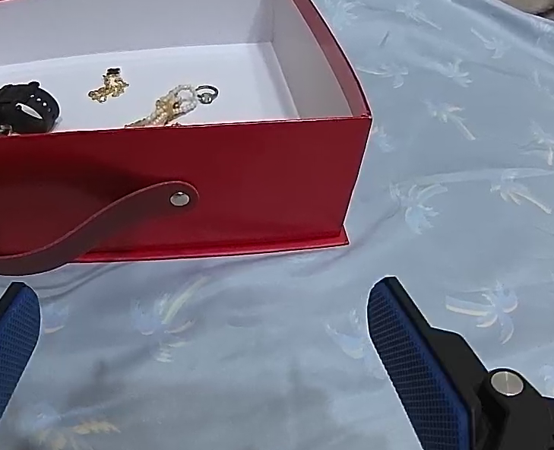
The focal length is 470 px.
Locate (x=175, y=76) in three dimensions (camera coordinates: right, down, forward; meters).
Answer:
(-0.087, -0.130, 0.392)

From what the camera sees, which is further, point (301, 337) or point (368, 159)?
point (368, 159)

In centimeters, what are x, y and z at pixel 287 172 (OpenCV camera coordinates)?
(0.6, -2.6, 24.1)

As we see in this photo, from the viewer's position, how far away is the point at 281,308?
25.5cm

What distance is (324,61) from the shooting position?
0.295m

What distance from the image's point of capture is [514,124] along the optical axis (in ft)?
1.289

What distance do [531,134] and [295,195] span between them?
269 millimetres

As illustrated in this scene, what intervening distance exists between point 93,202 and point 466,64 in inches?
15.77

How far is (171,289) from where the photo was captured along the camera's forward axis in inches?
10.10

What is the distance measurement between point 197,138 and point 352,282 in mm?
123

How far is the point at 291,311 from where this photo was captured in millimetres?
254

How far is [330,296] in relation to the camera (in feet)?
0.863

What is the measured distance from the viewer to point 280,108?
37.1cm

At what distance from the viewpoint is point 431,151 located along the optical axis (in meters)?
0.356

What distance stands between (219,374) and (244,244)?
0.273 feet

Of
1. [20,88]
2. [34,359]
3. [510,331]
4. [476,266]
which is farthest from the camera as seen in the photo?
[20,88]

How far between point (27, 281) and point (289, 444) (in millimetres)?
171

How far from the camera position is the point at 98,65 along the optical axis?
0.396 meters

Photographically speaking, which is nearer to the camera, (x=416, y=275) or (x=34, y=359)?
(x=34, y=359)

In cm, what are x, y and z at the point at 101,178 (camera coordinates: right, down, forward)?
(-8.6, -2.2, 22.0)

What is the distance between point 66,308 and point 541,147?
0.396m

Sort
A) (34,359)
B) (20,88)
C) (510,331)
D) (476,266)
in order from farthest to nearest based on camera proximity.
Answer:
(20,88) > (476,266) > (510,331) > (34,359)
